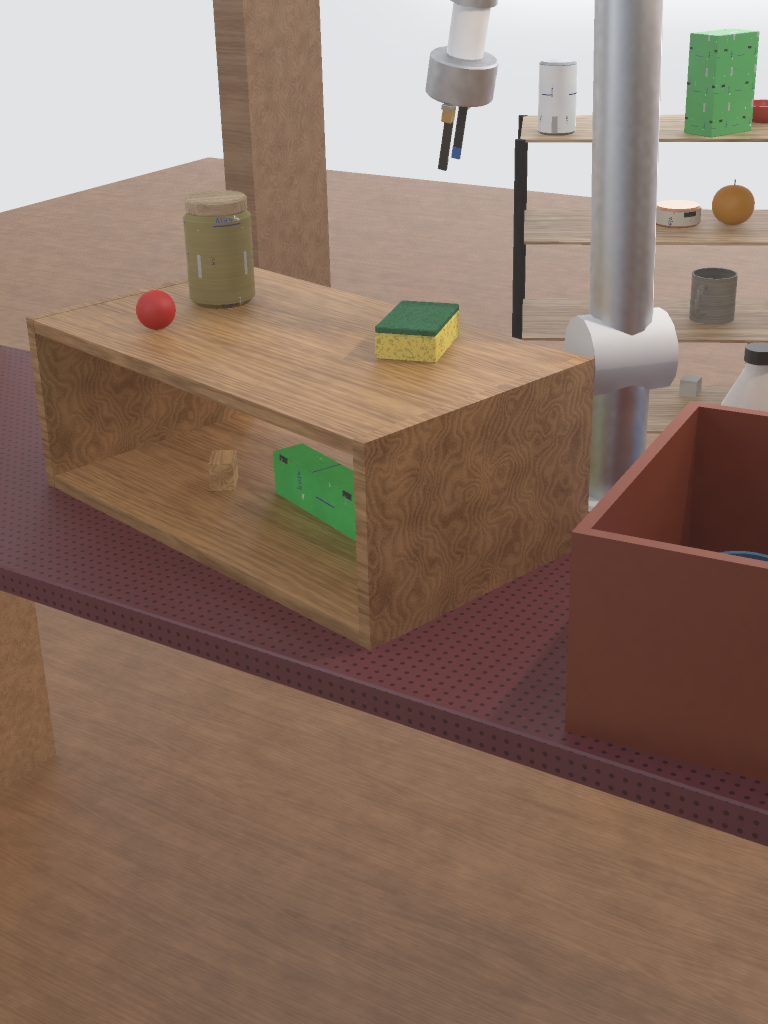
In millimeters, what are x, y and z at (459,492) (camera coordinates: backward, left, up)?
(-1227, -66, 17)

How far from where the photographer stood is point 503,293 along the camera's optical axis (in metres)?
4.790

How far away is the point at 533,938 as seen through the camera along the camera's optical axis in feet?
6.254

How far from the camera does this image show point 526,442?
4.175ft

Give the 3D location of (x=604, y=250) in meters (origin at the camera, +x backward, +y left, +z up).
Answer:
(-1.299, -0.203, 0.241)

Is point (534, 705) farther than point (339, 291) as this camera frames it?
No

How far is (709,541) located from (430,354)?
1.010 feet

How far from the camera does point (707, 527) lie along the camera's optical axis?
1.285 metres

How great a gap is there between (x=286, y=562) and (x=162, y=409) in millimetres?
365

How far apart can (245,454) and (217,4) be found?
1459 millimetres

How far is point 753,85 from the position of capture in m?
2.418

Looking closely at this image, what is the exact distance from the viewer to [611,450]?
1.368 meters

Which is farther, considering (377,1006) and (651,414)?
(651,414)

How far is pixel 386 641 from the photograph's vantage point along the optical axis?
1217mm

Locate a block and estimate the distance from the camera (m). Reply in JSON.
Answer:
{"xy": [223, 470], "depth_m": 1.479}

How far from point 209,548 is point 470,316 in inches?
129.50

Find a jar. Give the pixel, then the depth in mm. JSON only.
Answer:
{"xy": [219, 249], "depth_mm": 1455}

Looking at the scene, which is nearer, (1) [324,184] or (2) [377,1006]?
(2) [377,1006]

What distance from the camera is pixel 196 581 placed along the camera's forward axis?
1331 mm
